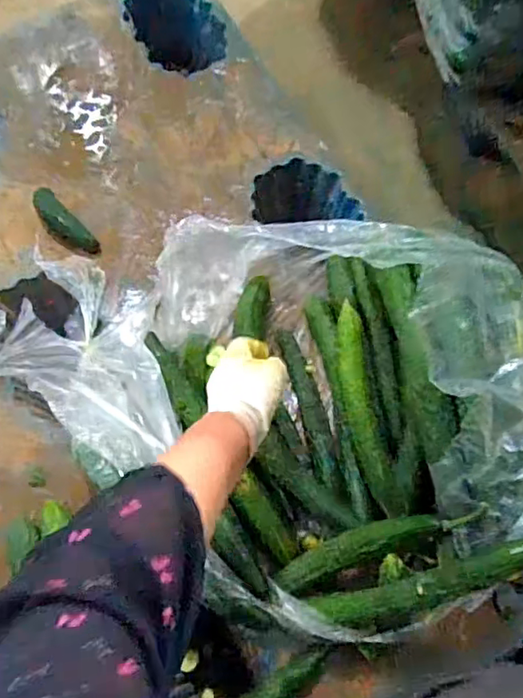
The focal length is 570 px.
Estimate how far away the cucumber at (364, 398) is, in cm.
65.3
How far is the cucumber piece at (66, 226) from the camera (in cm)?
80.2
